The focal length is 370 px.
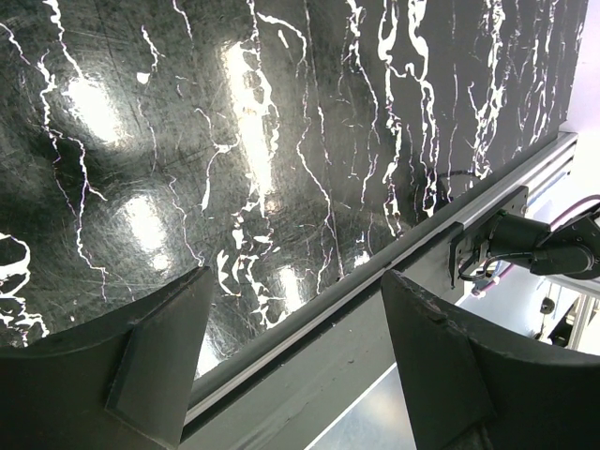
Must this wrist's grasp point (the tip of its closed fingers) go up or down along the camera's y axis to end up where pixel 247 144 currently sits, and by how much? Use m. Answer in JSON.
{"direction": "up", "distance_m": 0.072}

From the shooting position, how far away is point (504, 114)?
44.4 cm

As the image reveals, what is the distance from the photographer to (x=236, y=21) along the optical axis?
20.3 cm

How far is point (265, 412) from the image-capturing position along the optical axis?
31.4cm

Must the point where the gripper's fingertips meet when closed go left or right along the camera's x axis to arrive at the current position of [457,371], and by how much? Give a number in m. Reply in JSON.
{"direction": "right", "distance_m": 0.035}

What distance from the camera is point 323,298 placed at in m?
0.326

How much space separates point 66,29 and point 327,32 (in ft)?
0.510

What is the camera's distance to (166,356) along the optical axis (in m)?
0.098

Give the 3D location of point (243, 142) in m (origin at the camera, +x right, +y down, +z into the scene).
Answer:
(-0.036, -0.053, 0.228)

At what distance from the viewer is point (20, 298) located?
0.576 feet

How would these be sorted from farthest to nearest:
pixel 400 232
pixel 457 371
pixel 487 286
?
pixel 487 286, pixel 400 232, pixel 457 371

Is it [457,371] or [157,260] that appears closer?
[457,371]

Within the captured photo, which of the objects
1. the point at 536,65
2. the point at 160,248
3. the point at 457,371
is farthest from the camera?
the point at 536,65

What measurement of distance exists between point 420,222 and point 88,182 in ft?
1.027

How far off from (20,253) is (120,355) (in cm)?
13.6

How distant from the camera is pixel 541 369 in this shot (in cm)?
5.0

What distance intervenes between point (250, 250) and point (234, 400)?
12.7 centimetres

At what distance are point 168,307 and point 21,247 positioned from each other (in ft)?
0.391

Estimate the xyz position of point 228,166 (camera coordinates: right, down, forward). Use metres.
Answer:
(-0.045, -0.038, 0.226)

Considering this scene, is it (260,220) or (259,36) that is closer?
(259,36)

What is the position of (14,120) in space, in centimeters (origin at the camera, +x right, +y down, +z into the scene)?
(-12.3, -4.6, 15.5)

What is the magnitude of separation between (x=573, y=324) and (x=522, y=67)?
3.765 feet

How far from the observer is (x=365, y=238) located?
1.105 feet

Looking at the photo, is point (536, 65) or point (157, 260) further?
point (536, 65)

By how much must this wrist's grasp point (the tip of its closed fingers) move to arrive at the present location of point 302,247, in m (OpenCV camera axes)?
(0.003, -0.004, 0.139)

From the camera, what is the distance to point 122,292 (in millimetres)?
207

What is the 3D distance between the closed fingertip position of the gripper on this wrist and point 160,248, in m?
0.104
